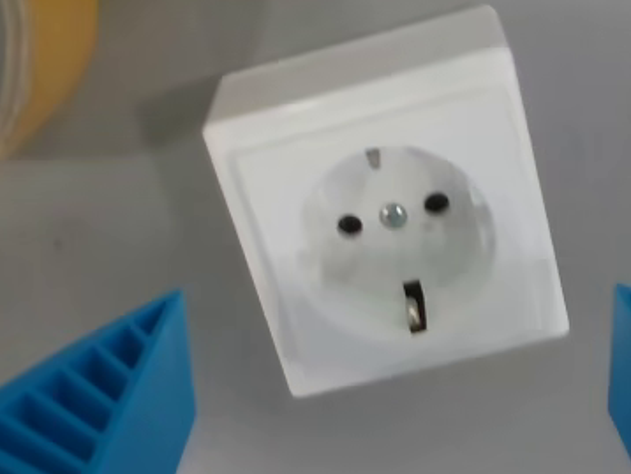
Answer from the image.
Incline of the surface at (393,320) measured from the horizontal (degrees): 58
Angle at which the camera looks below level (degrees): 69
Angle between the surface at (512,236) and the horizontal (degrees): 18
